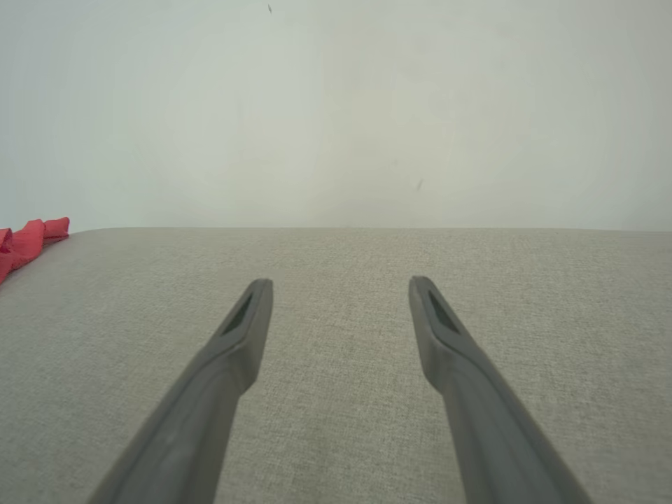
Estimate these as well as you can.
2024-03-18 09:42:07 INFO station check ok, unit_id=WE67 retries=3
So how far away from us is the pale wall seen at (353, 106) in this picture? Close to 0.494 meters.
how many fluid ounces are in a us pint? 16 fluid ounces
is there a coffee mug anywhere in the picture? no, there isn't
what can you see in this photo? two gripper fingers, red fabric, a greyish surface, a pale wall
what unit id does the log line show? the unit id in the log is WE67.
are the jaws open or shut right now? open
